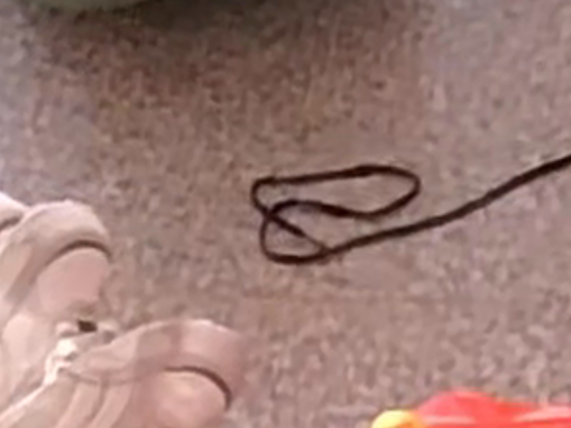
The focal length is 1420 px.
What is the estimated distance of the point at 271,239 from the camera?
1.084 m

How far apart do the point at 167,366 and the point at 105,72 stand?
0.366 metres

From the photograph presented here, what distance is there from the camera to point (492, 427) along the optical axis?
2.521 ft

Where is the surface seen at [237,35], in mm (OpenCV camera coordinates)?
(-42, -156, 1235)

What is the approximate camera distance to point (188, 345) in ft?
3.033

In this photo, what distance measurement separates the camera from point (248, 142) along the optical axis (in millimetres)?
1153

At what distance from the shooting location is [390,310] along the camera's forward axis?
1044mm

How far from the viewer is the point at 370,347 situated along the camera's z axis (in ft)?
3.368

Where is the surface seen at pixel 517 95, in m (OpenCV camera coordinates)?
(0.197, -0.100, 1.191)

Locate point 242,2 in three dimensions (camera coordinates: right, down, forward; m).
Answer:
(-0.038, -0.187, 1.246)

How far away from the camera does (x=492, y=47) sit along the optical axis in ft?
4.037

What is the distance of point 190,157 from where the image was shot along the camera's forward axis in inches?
45.13

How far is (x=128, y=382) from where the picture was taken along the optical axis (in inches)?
35.16

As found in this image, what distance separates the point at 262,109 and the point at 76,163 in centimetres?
15.9

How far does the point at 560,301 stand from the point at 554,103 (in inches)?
8.09
